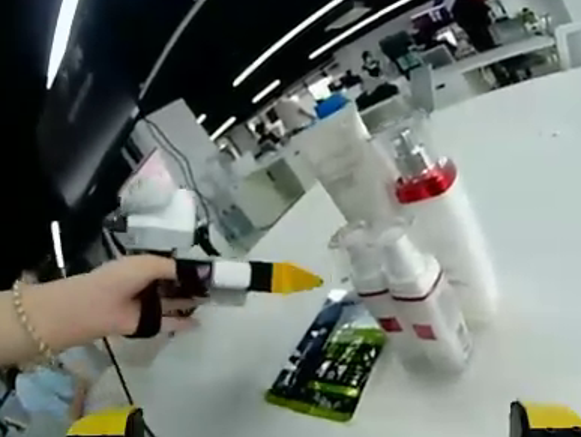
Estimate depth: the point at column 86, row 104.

The depth is 67.6 cm.

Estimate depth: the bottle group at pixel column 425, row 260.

The depth is 16.7 cm.

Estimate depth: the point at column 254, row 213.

The depth is 404.8 cm.

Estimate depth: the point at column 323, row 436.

The depth is 20.7 cm.

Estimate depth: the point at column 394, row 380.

The depth is 21.7 cm.

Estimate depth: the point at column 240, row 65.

The depth is 468.9 cm.

